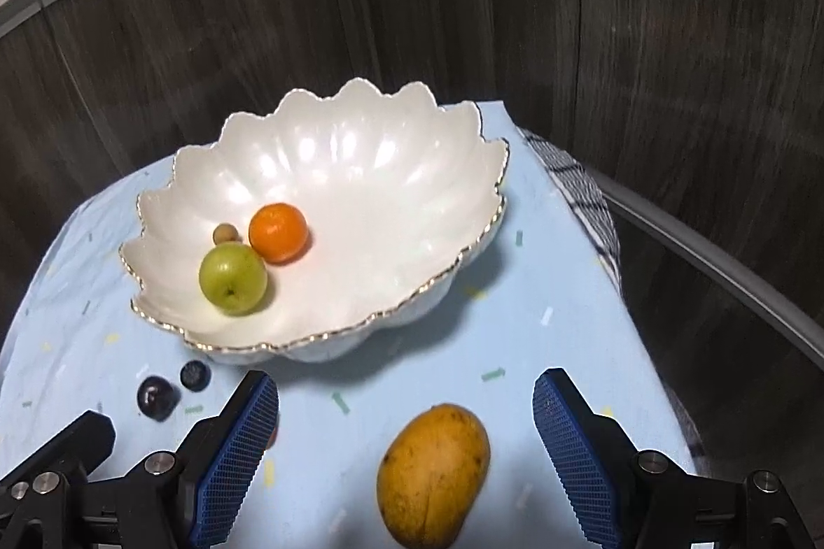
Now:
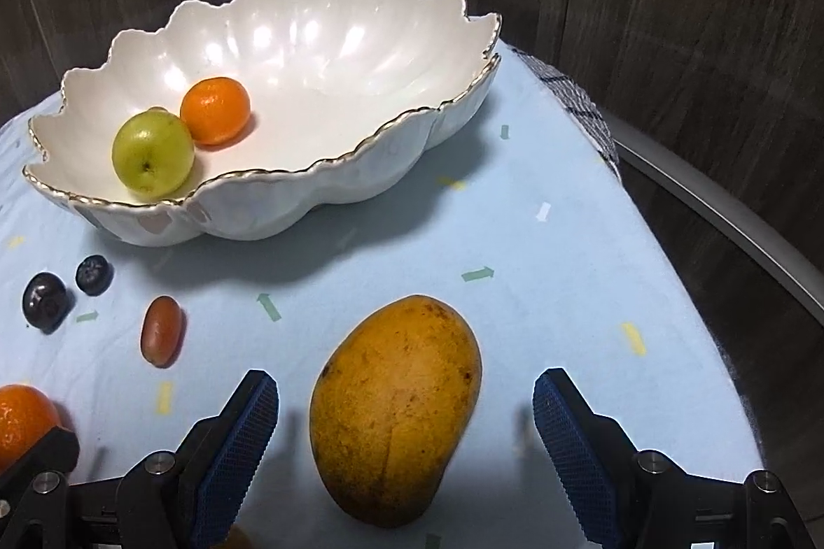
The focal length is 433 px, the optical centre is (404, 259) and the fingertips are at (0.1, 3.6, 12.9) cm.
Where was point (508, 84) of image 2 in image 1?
[523, 186]
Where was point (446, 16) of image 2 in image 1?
[465, 133]
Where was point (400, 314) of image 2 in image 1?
[434, 420]
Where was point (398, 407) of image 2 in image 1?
[433, 482]
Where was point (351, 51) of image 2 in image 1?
[384, 162]
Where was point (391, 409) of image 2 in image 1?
[429, 483]
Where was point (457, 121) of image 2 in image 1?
[480, 250]
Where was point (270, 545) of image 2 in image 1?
out of view
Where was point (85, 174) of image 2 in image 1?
[175, 291]
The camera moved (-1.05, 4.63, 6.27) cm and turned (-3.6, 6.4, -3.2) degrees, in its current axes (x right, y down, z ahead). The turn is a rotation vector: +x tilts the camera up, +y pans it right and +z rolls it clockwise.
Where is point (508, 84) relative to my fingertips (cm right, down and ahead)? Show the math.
Same point in image 1: (523, 186)
Lens distortion: too large to triangulate
Depth by eye ≈ 28.0 cm
Right of the camera ≈ 7.3 cm
Down from the camera ≈ -12.3 cm
From the fingertips = (right, down, depth) - fingertips = (7.3, -12.3, 28.0) - (0.1, 3.6, 12.9) = (7.2, -15.9, 15.1) cm
Is that point where the fingertips would close? no
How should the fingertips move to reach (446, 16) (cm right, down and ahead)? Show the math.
Same point in image 1: (465, 133)
Lens distortion: too large to triangulate
Depth by eye ≈ 25.3 cm
Right of the camera ≈ 2.8 cm
Down from the camera ≈ -16.1 cm
From the fingertips = (right, down, depth) - fingertips = (2.8, -16.1, 25.3) - (0.1, 3.6, 12.9) = (2.7, -19.7, 12.4) cm
Is that point where the fingertips would close? no
